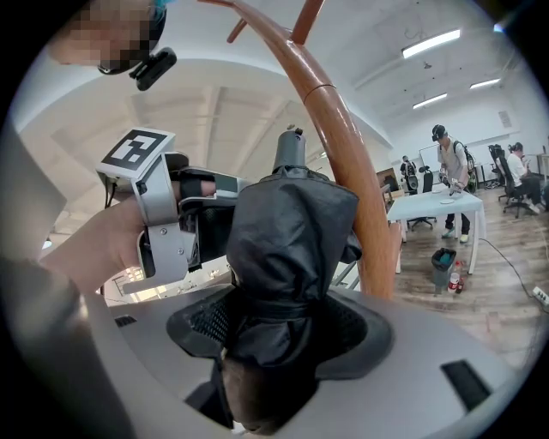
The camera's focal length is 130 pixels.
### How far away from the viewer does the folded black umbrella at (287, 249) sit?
About 7.2 cm

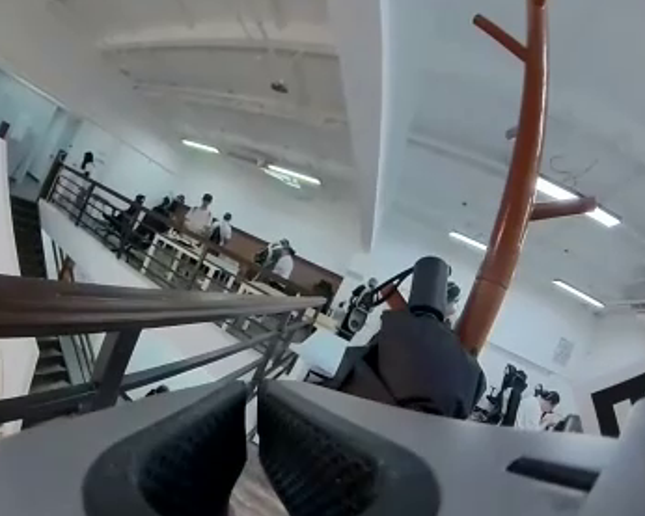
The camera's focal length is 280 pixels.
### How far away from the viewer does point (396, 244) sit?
About 635.5 cm

